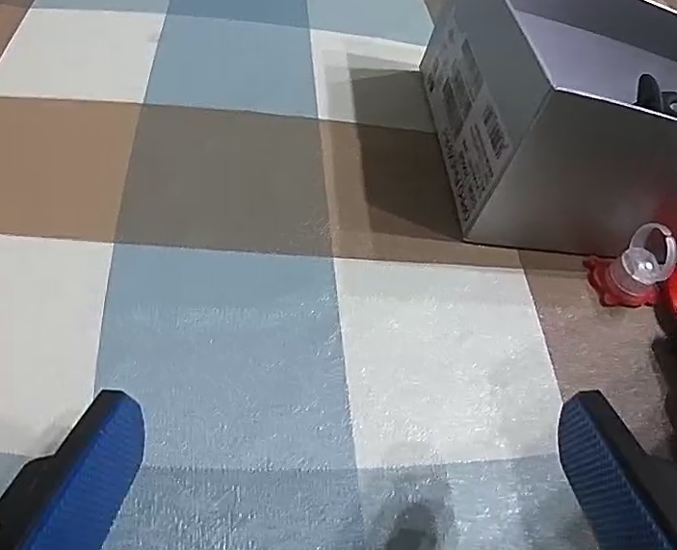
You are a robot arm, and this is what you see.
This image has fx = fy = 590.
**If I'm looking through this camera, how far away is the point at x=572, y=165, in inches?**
6.3 in

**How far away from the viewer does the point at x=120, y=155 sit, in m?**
0.178 m

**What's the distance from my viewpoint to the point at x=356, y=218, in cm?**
18.5 cm

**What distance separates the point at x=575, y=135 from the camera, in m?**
0.151 m

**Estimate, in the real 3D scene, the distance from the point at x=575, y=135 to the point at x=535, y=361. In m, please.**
0.066 m

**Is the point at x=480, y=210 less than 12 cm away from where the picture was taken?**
nope

